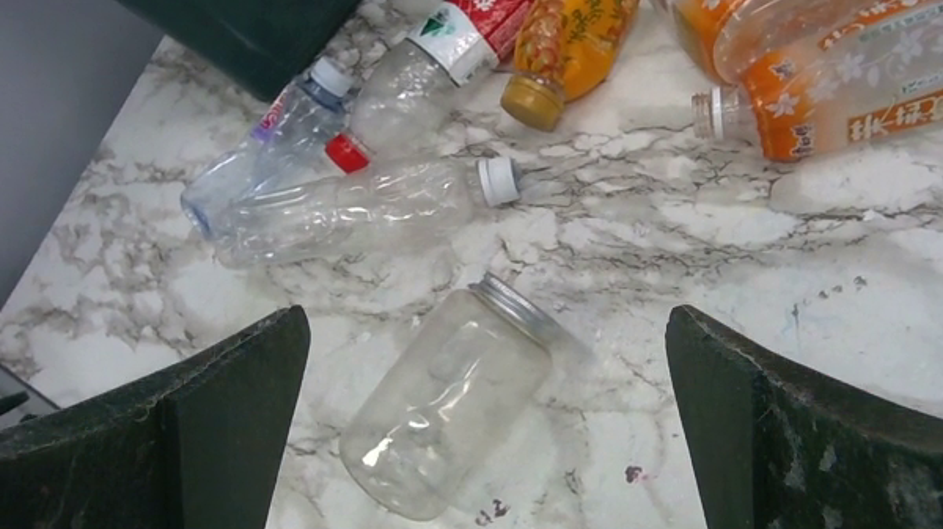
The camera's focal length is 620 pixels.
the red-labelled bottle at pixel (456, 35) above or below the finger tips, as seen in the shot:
above
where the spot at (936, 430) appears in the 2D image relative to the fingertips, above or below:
below
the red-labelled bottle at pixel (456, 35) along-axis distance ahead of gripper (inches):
12
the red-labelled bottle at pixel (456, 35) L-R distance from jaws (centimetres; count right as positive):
-3
